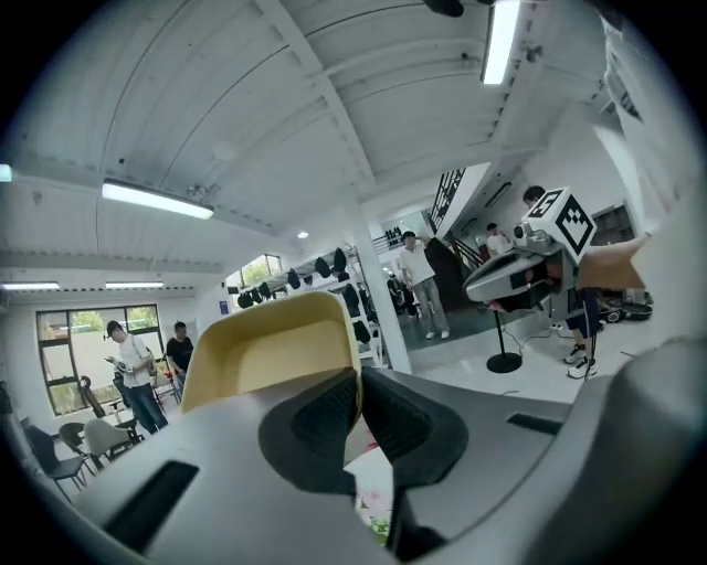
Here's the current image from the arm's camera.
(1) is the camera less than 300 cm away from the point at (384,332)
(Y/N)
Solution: Y
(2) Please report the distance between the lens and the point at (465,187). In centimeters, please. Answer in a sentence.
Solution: In this image, the depth of the point at (465,187) is roughly 323.4 cm.
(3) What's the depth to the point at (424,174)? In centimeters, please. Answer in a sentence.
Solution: The point at (424,174) sits 217.6 cm from the camera.
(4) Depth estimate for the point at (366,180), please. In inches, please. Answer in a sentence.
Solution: The point at (366,180) is at a depth of 92.6 in.
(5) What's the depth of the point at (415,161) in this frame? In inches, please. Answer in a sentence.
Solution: In this image, the depth of the point at (415,161) is roughly 85.3 in.
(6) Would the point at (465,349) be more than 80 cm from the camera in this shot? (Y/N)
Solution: Y
